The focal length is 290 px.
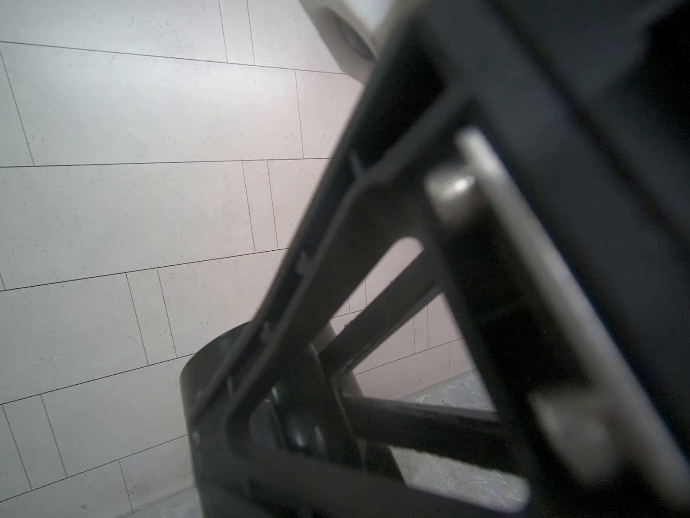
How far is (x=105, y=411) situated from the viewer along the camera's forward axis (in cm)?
39.8

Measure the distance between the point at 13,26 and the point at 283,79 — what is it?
0.988ft

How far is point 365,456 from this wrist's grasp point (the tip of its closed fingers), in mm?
13

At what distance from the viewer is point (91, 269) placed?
14.89 inches

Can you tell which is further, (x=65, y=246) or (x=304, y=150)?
(x=304, y=150)

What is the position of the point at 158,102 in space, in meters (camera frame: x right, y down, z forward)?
(-0.250, -0.194, 0.392)

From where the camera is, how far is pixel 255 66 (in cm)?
43.9

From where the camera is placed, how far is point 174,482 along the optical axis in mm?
443

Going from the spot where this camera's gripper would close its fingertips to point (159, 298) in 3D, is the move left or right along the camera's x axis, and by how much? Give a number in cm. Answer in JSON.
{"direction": "left", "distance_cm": 27.0}

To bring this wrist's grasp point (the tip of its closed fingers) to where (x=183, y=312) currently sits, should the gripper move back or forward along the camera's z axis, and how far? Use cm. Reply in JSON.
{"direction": "forward", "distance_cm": 34.1}

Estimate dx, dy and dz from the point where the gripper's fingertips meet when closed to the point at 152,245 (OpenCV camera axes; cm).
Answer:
(-27.1, -7.3, 31.5)

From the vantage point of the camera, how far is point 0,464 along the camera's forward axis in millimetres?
350

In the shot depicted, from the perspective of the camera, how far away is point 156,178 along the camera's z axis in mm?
399

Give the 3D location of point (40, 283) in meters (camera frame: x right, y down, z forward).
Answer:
(-0.386, 0.029, 0.356)

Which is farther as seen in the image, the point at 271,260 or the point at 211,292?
the point at 271,260

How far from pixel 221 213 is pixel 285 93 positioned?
0.20 meters

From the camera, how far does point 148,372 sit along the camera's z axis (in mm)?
418

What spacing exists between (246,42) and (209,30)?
48mm

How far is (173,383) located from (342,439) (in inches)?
18.12

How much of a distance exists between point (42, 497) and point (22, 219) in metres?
0.36

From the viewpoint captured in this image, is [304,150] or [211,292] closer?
[211,292]

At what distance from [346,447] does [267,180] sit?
437mm

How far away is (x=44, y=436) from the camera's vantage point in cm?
36.9

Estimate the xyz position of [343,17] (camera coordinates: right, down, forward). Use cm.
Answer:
(-0.1, -6.0, 8.1)

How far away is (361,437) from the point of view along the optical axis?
9.1cm
